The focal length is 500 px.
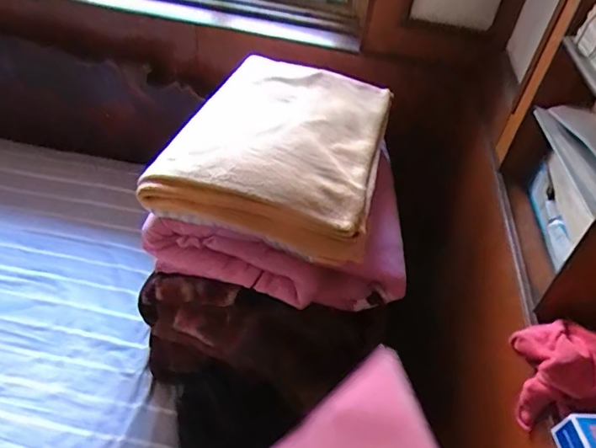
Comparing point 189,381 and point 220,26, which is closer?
point 189,381

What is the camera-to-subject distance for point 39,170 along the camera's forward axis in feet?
4.77

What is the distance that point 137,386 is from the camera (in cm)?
105.6

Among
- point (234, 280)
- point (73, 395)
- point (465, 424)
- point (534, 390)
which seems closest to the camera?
point (534, 390)

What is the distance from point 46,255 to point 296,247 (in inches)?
32.23

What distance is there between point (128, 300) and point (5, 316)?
10.77 inches

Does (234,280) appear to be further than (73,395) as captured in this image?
No

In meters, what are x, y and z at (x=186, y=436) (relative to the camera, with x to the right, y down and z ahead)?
(-0.224, 0.427, 0.995)

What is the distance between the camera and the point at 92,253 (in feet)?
4.36

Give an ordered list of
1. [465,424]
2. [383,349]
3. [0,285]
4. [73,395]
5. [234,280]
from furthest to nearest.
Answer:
[0,285]
[73,395]
[234,280]
[465,424]
[383,349]

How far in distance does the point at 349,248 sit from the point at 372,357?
0.40 metres

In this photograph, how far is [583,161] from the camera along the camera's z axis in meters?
0.71

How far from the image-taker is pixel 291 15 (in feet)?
4.26

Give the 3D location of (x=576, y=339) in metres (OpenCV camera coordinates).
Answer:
(0.351, 0.146, 0.626)

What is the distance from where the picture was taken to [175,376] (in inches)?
40.90

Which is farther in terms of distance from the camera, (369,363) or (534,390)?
(534,390)

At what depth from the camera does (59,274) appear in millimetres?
1271

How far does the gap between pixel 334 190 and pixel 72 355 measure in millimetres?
727

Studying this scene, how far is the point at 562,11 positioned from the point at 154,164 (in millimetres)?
719

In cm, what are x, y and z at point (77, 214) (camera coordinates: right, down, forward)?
(-62.5, -2.7, 140.3)

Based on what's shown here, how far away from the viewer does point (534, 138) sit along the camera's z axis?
901 mm

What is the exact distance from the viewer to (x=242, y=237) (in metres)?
0.83

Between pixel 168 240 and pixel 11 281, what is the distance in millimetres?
581
